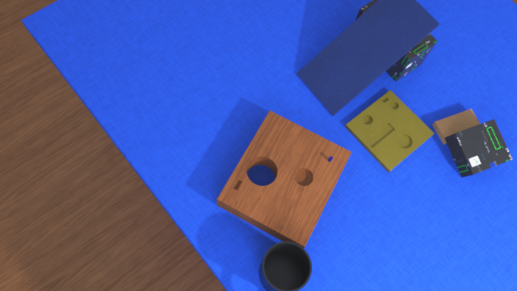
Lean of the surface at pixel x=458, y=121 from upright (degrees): 90°
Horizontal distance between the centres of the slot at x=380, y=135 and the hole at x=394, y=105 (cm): 7.1 cm
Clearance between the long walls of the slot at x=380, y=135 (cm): 1.8 cm
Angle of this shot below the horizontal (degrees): 67°
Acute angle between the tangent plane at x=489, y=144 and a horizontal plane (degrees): 11°
